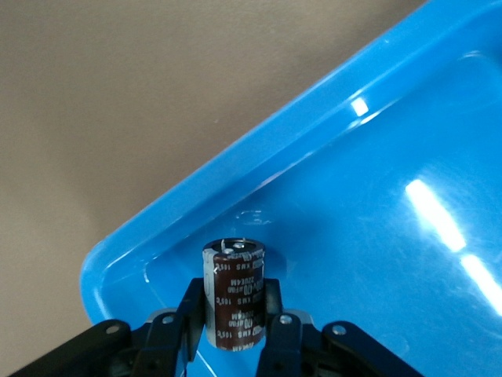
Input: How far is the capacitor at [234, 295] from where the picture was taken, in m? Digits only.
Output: 0.135
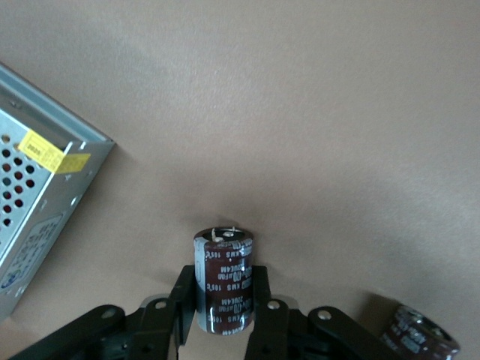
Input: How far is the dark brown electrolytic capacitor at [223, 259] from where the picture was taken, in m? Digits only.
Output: 0.133
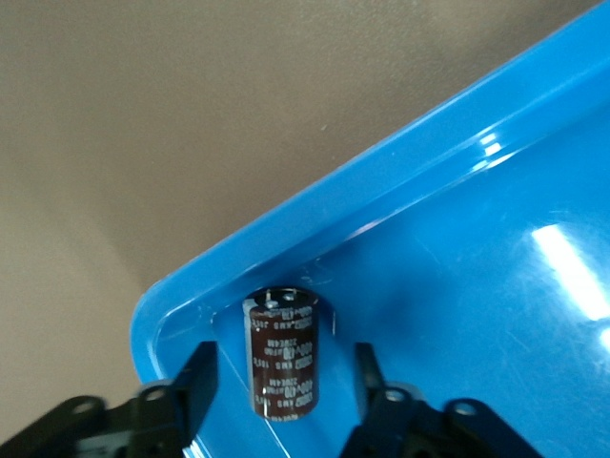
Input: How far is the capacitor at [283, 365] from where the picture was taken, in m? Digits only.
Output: 0.139
